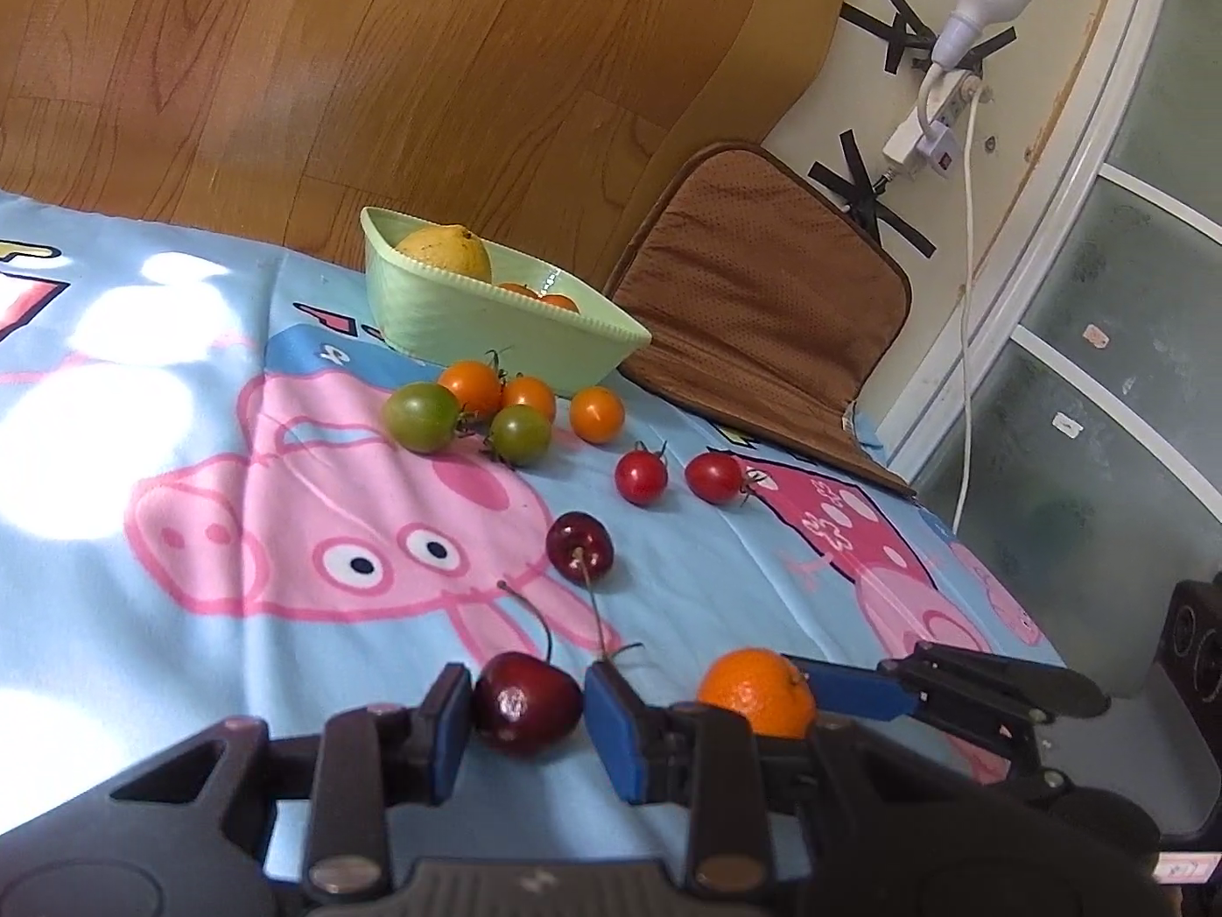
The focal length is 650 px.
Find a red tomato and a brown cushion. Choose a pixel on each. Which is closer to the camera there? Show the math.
Red tomato: pixel (713, 476), depth ≈ 34.1 cm
Brown cushion: pixel (767, 302), depth ≈ 60.2 cm
Compare the depths: 34.1 < 60.2
Answer: red tomato
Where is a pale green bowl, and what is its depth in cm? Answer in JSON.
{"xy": [431, 313], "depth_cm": 32.2}
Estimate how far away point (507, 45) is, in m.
0.389
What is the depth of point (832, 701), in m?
0.208
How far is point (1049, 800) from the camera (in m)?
0.134
